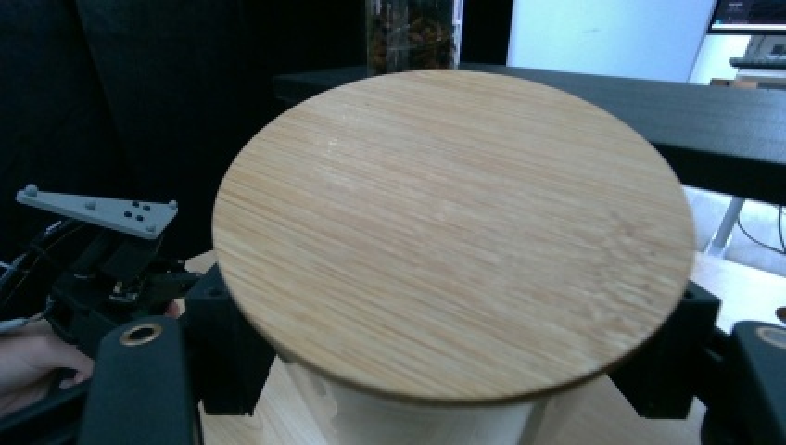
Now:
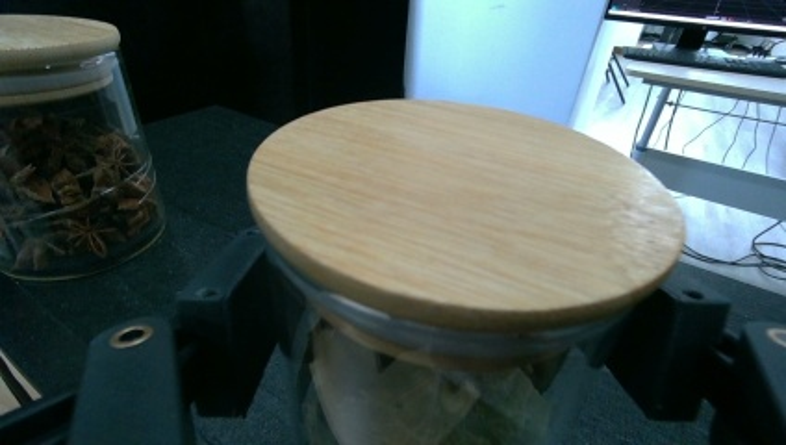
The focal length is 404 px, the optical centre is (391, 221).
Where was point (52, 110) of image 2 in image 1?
out of view
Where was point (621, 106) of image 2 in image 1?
hidden
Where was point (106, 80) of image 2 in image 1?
out of view
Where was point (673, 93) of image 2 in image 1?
out of view
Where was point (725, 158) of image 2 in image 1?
out of view
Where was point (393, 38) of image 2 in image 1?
[490, 62]
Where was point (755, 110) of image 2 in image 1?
out of view
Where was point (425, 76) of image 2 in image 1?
hidden
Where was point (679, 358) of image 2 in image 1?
on the gripper
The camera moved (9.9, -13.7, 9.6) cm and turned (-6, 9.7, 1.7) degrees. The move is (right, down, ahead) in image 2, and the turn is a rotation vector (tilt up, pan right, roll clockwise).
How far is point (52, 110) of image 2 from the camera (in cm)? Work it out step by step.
In image 1: out of view, so can't triangulate
Estimated depth ≈ 13.3 cm
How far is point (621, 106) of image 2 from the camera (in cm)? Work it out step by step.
In image 1: hidden, so can't triangulate
Estimated depth ≈ 335.9 cm
